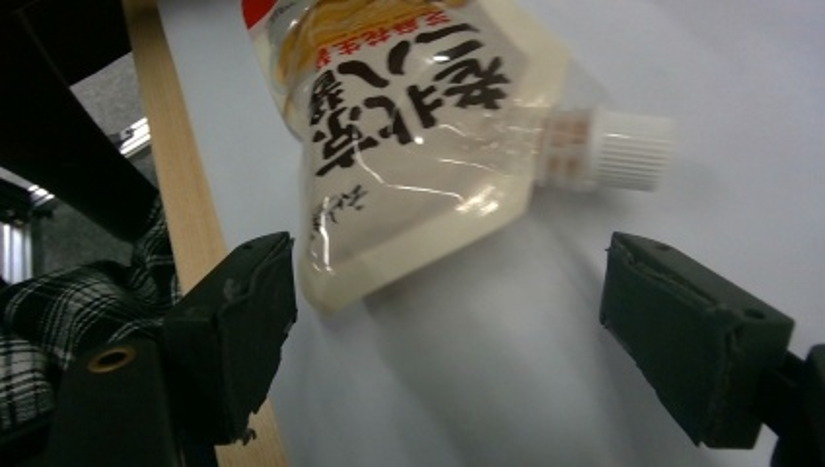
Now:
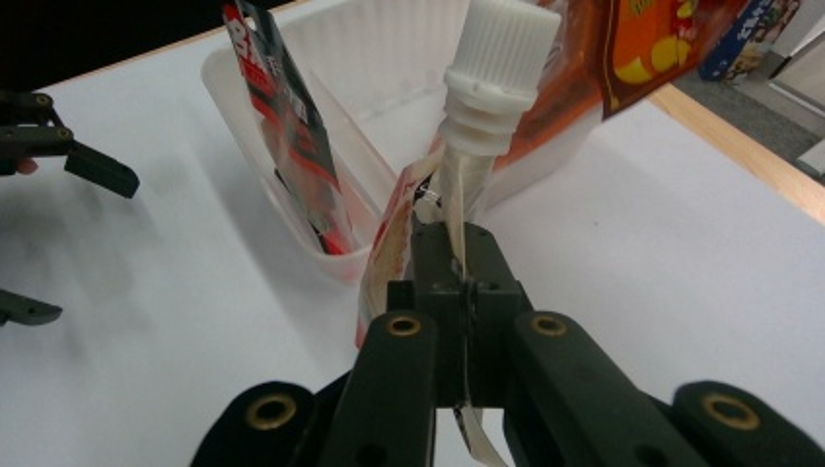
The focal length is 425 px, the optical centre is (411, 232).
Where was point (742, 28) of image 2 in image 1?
out of view
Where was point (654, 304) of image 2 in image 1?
out of view
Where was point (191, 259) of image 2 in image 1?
out of view
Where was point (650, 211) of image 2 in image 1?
out of view
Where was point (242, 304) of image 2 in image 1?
out of view
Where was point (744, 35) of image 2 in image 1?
out of view
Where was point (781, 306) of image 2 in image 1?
out of view
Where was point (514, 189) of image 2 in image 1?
out of view
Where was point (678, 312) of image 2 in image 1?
out of view
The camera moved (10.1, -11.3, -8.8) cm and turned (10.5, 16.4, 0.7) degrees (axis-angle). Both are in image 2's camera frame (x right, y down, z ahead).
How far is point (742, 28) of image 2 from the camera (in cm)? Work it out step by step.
In image 1: out of view, so can't triangulate
Estimated depth: about 125.2 cm
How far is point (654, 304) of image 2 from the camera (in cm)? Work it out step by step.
In image 1: out of view, so can't triangulate
Estimated depth: about 26.5 cm
